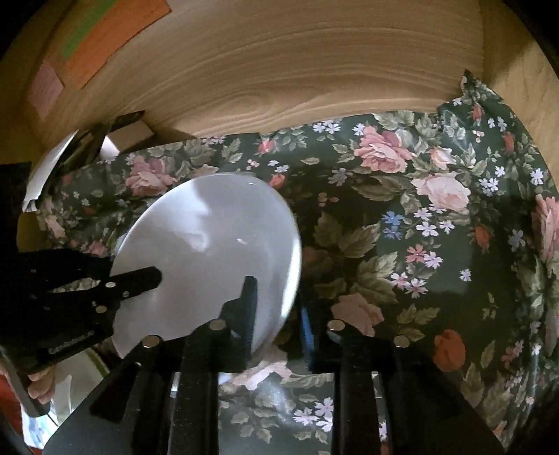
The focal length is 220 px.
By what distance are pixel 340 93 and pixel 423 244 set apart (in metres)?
0.170

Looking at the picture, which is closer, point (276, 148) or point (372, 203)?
point (372, 203)

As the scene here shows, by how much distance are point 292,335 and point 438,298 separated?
9.7 centimetres

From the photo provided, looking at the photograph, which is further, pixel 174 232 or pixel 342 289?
pixel 174 232

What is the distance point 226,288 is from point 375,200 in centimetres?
13.6

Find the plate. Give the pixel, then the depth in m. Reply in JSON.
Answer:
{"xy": [210, 259], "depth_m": 0.171}

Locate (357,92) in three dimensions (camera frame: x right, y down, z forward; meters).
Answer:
(0.089, -0.147, 0.181)

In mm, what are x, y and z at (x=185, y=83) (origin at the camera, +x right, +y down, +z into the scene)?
(-103, -174, 193)

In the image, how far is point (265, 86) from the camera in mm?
194

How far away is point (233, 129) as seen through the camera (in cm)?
24.5

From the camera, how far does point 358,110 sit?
7.82 inches

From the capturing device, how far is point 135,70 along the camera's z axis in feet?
0.552

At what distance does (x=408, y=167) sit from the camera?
0.571 feet

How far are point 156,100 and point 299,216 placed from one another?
23.7 cm

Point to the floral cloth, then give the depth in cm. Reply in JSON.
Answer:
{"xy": [419, 245], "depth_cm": 12.4}

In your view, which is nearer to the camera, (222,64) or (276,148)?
(222,64)

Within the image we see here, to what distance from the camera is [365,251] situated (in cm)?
13.7

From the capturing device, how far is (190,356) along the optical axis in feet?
0.196

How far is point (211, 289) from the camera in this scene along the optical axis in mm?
156
